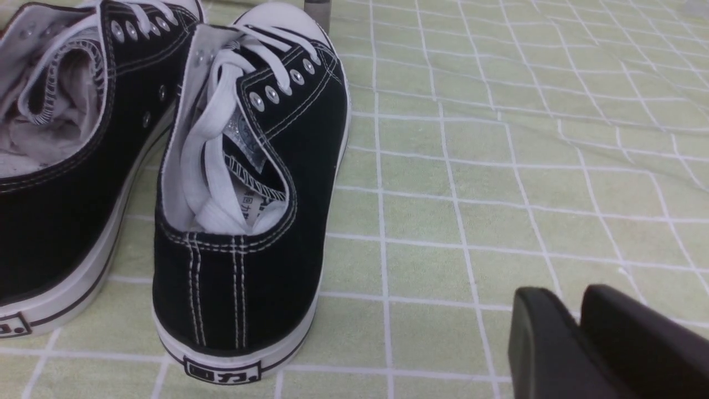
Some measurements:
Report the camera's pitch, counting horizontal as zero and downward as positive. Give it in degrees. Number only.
43
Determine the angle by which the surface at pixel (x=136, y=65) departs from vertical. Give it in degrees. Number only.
16
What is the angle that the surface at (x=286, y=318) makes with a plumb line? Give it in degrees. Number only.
6
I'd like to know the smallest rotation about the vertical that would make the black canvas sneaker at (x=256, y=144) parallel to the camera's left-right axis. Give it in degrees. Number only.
89
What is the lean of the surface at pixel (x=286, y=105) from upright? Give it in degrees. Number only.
53
